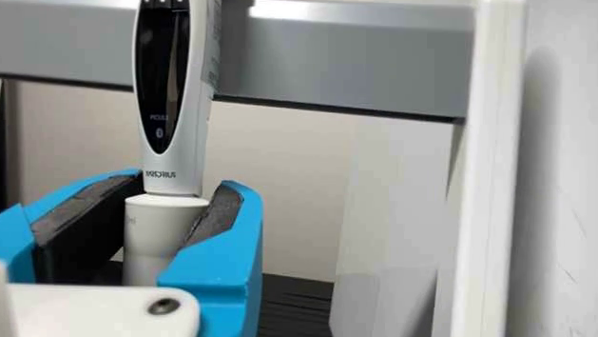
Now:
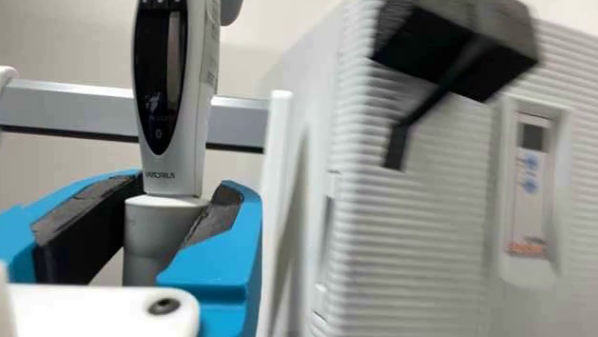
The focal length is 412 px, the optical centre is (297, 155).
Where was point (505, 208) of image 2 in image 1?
out of view
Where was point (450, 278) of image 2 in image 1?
out of view
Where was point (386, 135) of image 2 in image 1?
out of view
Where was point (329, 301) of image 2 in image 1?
out of view
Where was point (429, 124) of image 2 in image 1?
out of view
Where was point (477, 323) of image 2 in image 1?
out of view
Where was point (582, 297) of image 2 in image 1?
out of view
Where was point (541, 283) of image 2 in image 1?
out of view
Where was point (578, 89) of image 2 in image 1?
out of view
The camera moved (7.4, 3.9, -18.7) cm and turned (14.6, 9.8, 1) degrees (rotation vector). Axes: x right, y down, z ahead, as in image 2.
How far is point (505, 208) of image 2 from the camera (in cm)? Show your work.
Same point in image 1: out of view, so can't triangulate
Depth by eye ≈ 34.7 cm
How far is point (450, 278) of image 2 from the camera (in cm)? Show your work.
Same point in image 1: out of view, so can't triangulate
Depth by eye ≈ 32.3 cm
